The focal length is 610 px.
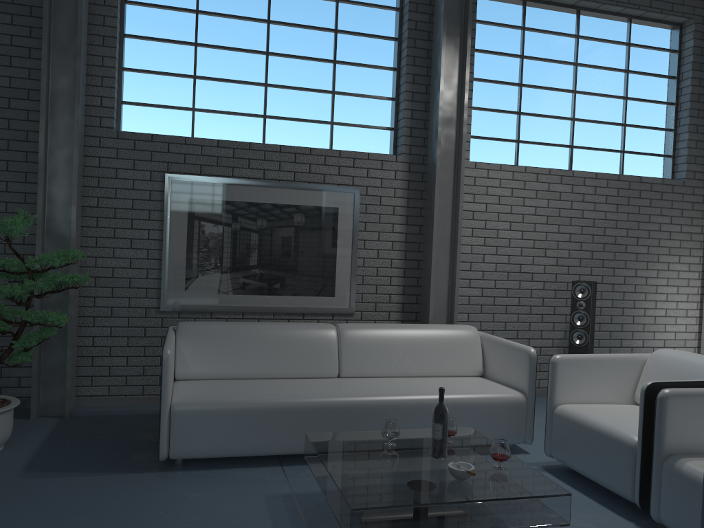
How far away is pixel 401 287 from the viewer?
5.00m

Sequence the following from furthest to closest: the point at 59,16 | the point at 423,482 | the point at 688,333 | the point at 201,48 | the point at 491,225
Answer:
1. the point at 688,333
2. the point at 491,225
3. the point at 201,48
4. the point at 59,16
5. the point at 423,482

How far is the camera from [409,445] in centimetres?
291

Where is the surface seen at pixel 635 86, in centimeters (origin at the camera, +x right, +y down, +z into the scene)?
(267, -167, 574)

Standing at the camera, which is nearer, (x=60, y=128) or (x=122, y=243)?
(x=60, y=128)

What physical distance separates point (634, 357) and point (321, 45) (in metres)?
3.31

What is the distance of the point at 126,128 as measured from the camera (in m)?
4.60

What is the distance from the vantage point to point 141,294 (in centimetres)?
448

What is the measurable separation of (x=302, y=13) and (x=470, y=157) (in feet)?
6.05

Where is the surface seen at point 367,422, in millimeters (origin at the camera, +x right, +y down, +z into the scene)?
(89, 910, 3500)

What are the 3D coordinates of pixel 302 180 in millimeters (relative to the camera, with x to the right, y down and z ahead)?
(-389, -652, 4756)

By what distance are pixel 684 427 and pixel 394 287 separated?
259cm

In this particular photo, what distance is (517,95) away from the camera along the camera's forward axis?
5.42 m

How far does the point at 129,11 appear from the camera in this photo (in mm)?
4576

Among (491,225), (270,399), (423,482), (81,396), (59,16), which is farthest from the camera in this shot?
(491,225)

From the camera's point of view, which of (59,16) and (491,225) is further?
(491,225)

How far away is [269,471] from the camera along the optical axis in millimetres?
3301

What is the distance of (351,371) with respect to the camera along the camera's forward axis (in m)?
4.05

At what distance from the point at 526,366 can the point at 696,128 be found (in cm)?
342

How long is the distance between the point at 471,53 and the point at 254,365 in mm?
3139

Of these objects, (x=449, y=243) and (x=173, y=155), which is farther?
(x=449, y=243)

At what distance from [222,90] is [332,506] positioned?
341cm

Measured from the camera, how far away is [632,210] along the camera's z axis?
5.54 metres
